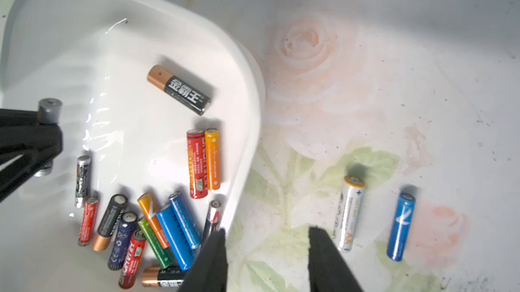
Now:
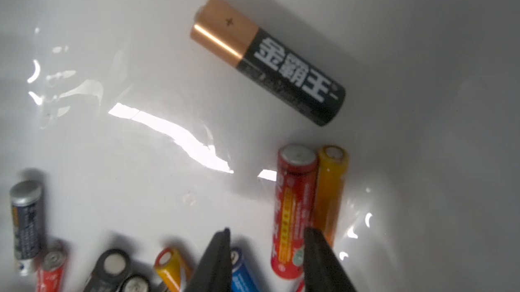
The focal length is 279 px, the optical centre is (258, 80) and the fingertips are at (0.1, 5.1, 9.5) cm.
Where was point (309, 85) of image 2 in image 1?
[190, 96]
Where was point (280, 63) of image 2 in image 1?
[178, 88]
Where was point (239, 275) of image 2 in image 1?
[175, 201]
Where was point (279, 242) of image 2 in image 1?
[190, 177]
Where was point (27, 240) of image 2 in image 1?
[82, 185]
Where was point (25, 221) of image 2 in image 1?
[82, 173]
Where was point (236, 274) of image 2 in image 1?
[173, 200]
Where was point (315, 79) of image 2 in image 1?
[193, 94]
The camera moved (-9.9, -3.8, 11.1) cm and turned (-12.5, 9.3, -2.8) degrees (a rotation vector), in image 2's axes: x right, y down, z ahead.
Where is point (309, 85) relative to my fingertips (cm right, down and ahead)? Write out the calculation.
Match in image 1: (190, 96)
Lens distortion: small
Without the rotation = (190, 96) rotated by (12.5, -9.3, 2.8) degrees = (139, 29)
Disparity in x = 139 - 309 = -170 px
Pixels from centre = 139 - 258 = -119 px
Depth = (focal length * move right - pixels from centre * move ahead) / disparity = (279 * (-9.9) - (-119) * 11.1) / (-170) = (-2762.1 - (-1320.9)) / (-170) = -1441.2 / (-170) = 8.5 cm
Right of the camera = (x - centre x) * depth / focal length = (309 - 258) * 8.5 / 279 = 1.6 cm
Down from the camera = (y - centre y) * depth / focal length = (85 - 80) * 8.5 / 279 = 0.2 cm
Offset = (right, down, depth) - fingertips = (1.6, 0.2, 8.5) - (0.1, 5.1, 9.5) = (1.5, -4.9, -1.0) cm
If I closed now, would that point be between the fingertips? no
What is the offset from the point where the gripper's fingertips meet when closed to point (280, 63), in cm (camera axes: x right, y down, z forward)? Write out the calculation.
Match in image 1: (178, 88)
Lens distortion: small
Without the rotation = (178, 88) rotated by (12.5, -9.3, 2.8) degrees = (125, 19)
Disparity in x = 125 - 280 = -155 px
Pixels from centre = 125 - 258 = -133 px
Depth = (focal length * move right - pixels from centre * move ahead) / disparity = (279 * (-9.9) - (-133) * 11.1) / (-155) = (-2762.1 - (-1476.3)) / (-155) = -1285.8 / (-155) = 8.3 cm
Right of the camera = (x - centre x) * depth / focal length = (280 - 258) * 8.3 / 279 = 0.7 cm
Down from the camera = (y - centre y) * depth / focal length = (63 - 80) * 8.3 / 279 = -0.5 cm
Offset = (right, down, depth) - fingertips = (0.7, -0.5, 8.3) - (0.1, 5.1, 9.5) = (0.6, -5.6, -1.2) cm
If I closed now, would that point be between the fingertips? no
